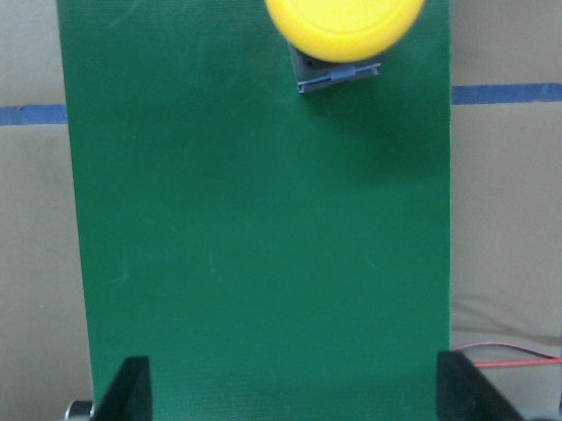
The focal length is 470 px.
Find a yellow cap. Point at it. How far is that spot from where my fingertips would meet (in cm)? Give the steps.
Where the fingertips would meet: pixel (290, 363), depth: about 16.0 cm
Yellow cap: pixel (342, 7), depth: about 11.5 cm
Forward = object depth - fingertip depth = 11.5 - 16.0 = -4.5 cm
Right of the fingertips: about 0.9 cm
Down from the fingertips: about -10.4 cm
Total distance = sqrt(forward^2 + right^2 + down^2) = sqrt((-4.5)^2 + 0.9^2 + (-10.4)^2) = 11.4 cm
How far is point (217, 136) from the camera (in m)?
0.182
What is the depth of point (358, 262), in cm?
18.9
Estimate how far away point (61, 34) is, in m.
0.176
